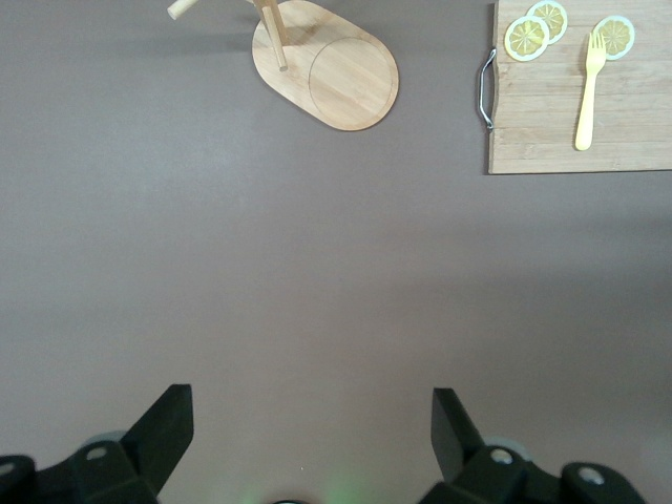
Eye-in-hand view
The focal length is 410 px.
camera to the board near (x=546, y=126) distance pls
58.8 centimetres
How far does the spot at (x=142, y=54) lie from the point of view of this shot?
57.9 centimetres
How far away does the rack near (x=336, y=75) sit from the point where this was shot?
57.8 centimetres
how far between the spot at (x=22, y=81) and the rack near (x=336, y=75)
45.2 centimetres
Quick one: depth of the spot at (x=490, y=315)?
65.4 centimetres
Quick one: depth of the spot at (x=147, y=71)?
58.3 centimetres
